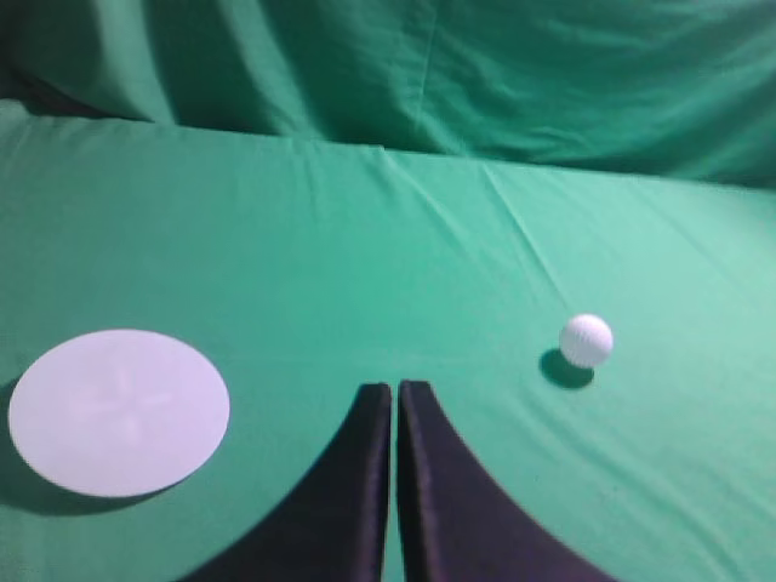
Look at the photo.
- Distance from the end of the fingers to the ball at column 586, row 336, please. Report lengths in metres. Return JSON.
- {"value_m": 0.370}
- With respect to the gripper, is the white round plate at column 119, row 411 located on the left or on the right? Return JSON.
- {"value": "left"}
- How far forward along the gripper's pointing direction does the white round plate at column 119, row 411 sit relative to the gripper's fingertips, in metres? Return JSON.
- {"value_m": 0.195}
